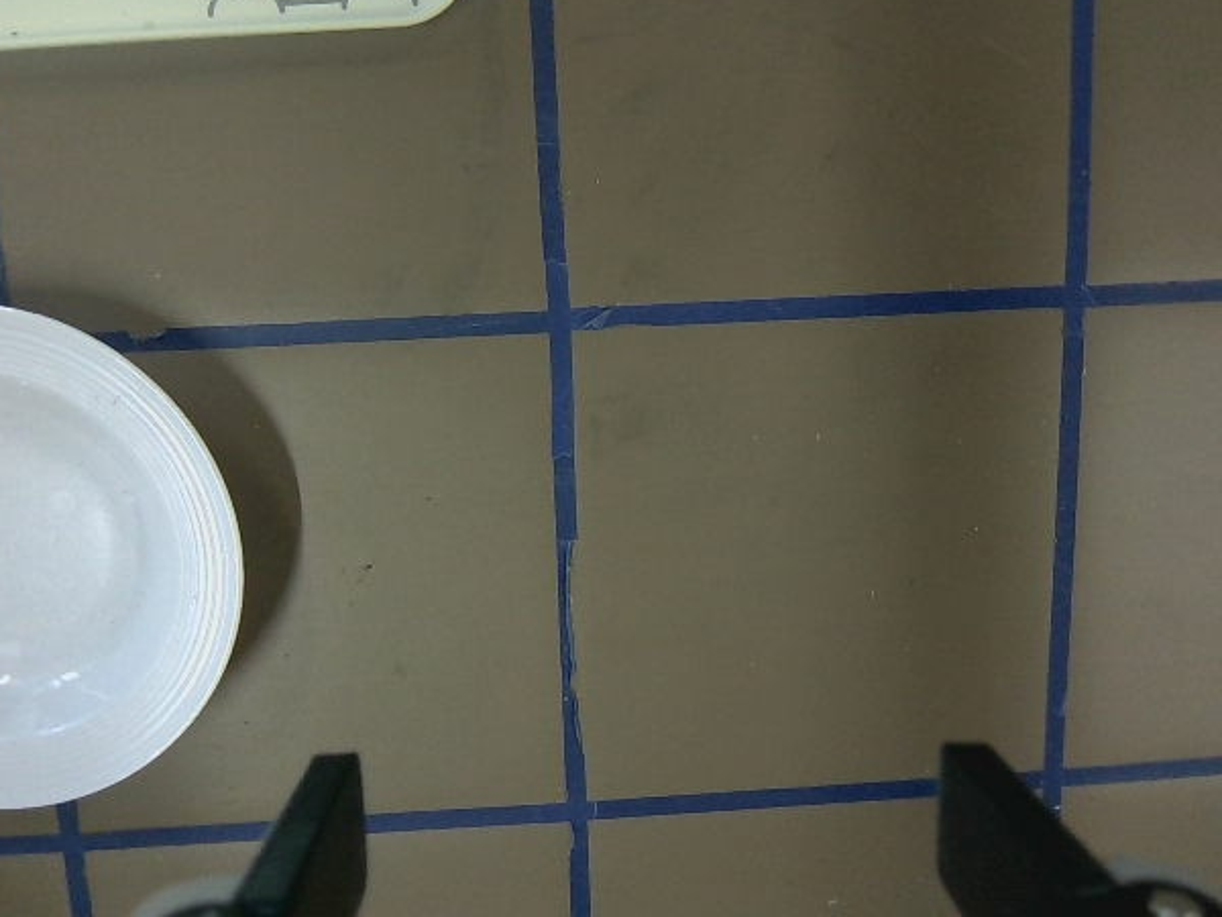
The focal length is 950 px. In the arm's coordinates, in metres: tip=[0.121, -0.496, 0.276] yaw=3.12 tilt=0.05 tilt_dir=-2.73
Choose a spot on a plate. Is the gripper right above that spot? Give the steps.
Plate: at (84, 571)
Spot straight below the gripper: (577, 497)
Gap right in the image ≈ -0.224 m
Gap up in the image ≈ -0.026 m
Image right, in the arm's axes = (cos(yaw), sin(yaw)) = (cos(3.12), sin(3.12)) = (-1.000, 0.022)
Image up, in the arm's axes = (-sin(yaw), cos(yaw)) = (-0.022, -1.000)
Move = gap right * image right + gap up * image up = -0.224 * (-1.000, 0.022) + (-0.026) * (-0.022, -1.000) = (0.225, 0.021) m
New position = tip + move = (0.121, -0.496) + (0.225, 0.021) = (0.346, -0.475) m
Length of the move = sqrt(0.225^2 + 0.021^2) = 0.226 m
Lined up (within 0.02 m)? 0.226 >= 0.02, so no
